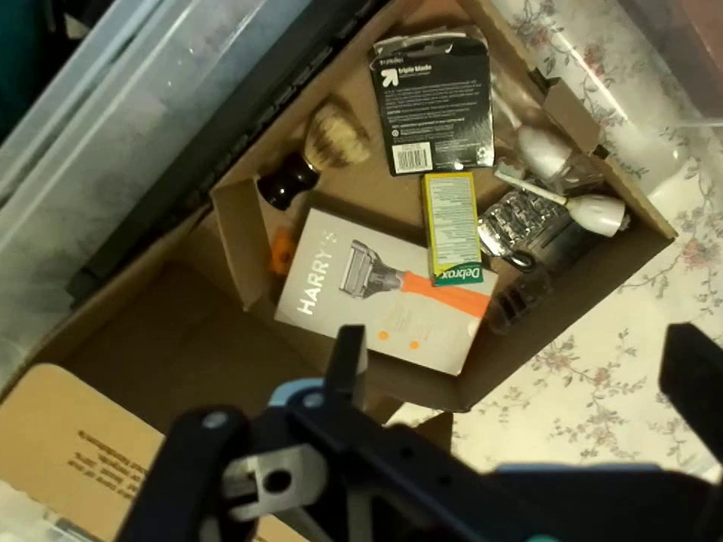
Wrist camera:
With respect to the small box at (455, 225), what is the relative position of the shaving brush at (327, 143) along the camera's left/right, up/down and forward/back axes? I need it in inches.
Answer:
4.4 to the left, then 2.7 up, then 1.0 back
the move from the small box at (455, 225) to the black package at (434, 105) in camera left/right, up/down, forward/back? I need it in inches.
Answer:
0.8 to the left, then 4.0 up, then 1.0 back
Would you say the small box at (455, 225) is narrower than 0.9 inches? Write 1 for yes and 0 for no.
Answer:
0
